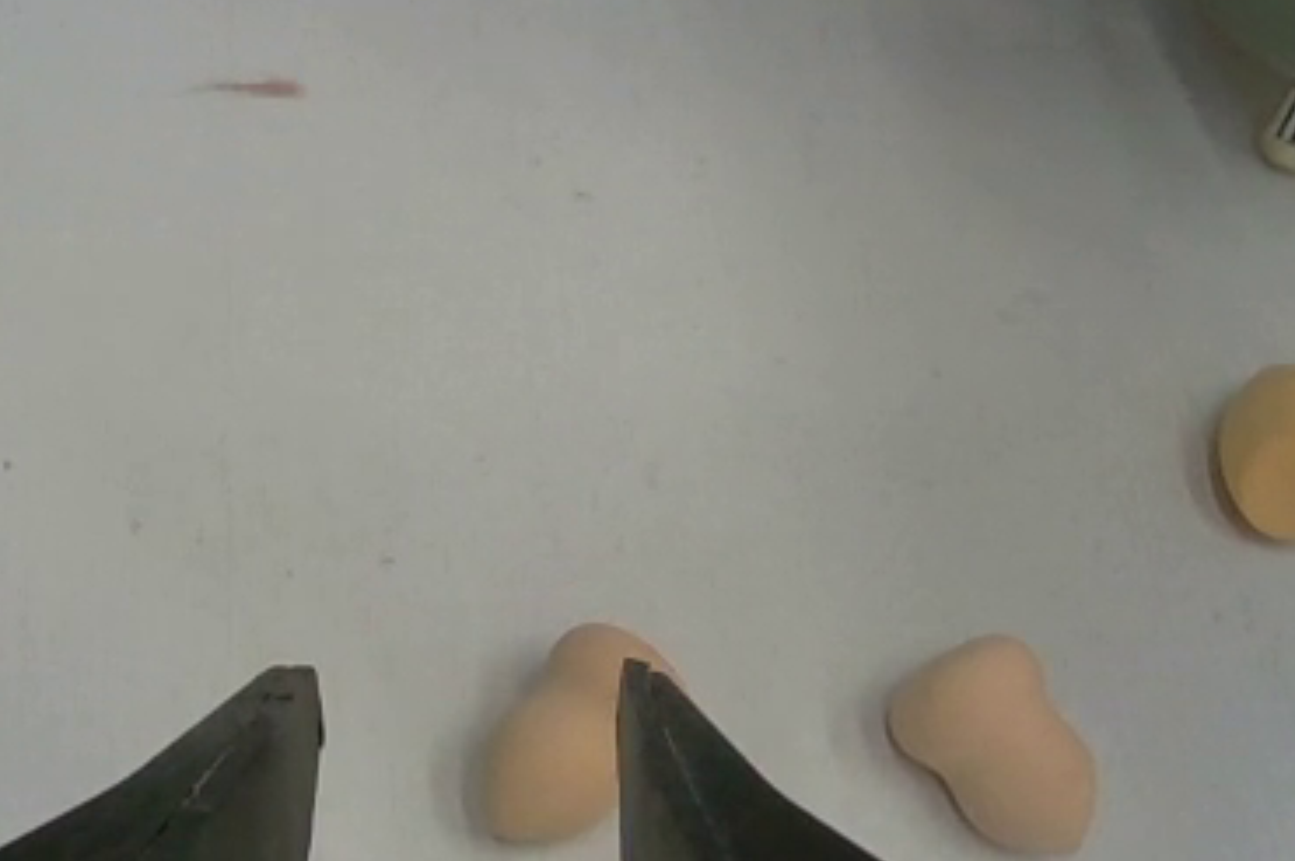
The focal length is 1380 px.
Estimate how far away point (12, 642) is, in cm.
33.5
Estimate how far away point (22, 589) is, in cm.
34.2
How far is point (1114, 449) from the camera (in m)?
0.415
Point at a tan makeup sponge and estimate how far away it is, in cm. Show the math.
Position in the image: (978, 722)
Endpoints: (928, 662), (1088, 829)
Apparent size = √((1088 − 928)² + (829 − 662)²) = 231 px
Physical size ≈ 5.5 cm
Depth = focal length × physical size ÷ apparent size = 1380 × 5.5 ÷ 231 = 32.9 cm
